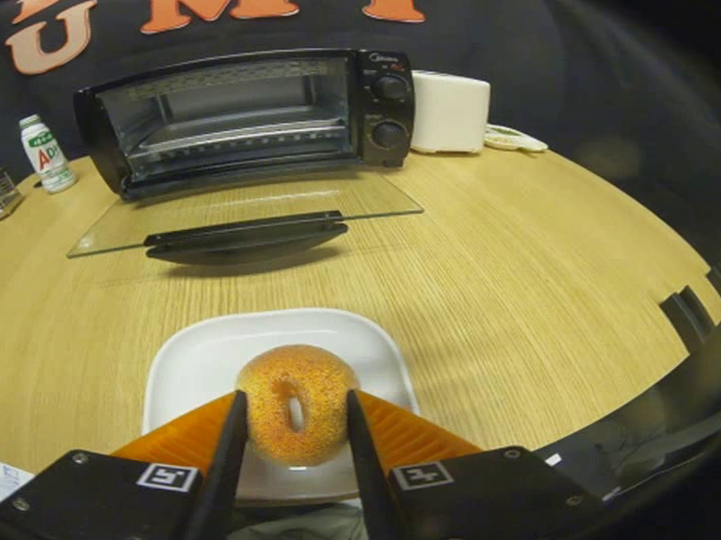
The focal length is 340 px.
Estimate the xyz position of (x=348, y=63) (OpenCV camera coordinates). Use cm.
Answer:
(-0.1, -25.4, 30.4)

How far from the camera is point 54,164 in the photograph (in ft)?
1.32

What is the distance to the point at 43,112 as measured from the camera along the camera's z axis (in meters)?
0.53

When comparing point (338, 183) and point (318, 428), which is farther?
point (338, 183)

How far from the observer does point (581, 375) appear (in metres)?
0.19

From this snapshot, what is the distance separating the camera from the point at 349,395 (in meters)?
0.14

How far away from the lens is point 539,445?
0.15m

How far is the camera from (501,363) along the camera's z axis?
200 millimetres

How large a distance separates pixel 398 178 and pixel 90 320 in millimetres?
362

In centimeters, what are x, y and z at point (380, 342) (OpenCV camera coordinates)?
(1.3, 5.1, 20.6)

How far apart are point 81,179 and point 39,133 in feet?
0.48

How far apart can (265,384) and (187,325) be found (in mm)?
116

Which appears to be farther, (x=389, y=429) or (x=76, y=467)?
(x=389, y=429)

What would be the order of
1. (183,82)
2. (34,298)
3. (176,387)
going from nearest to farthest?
(176,387)
(34,298)
(183,82)

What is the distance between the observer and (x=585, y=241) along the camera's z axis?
31.2 centimetres

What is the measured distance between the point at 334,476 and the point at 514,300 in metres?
0.19

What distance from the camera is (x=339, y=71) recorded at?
13.19 inches
